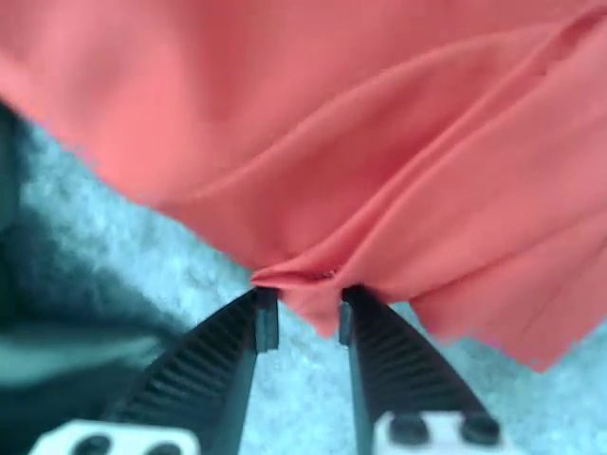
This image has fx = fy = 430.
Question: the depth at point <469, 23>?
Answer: 9.3 cm

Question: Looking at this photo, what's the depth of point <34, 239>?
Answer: 11.4 cm

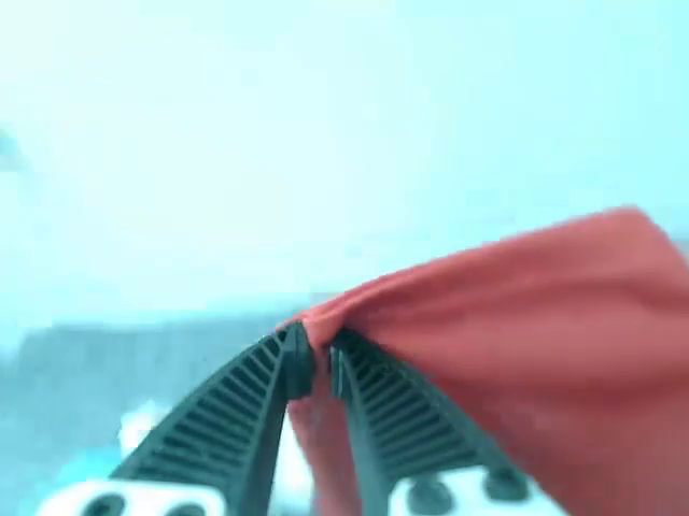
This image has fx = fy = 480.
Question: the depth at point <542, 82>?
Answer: 41.8 cm

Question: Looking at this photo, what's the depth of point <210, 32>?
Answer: 40.6 cm

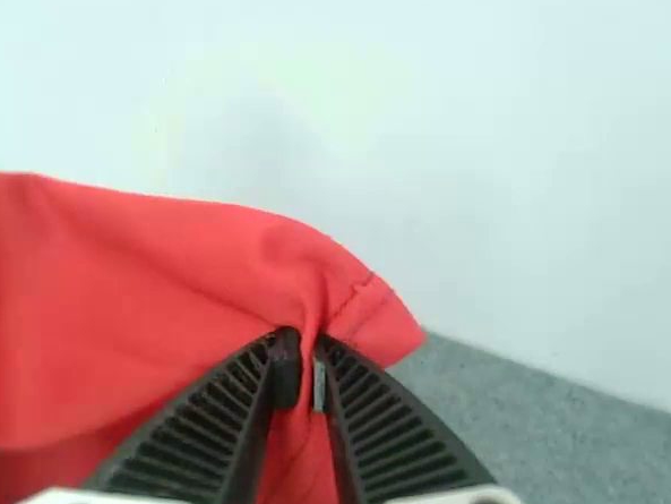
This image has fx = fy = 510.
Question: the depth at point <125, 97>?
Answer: 51.6 cm

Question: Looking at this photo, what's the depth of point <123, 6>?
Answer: 46.5 cm

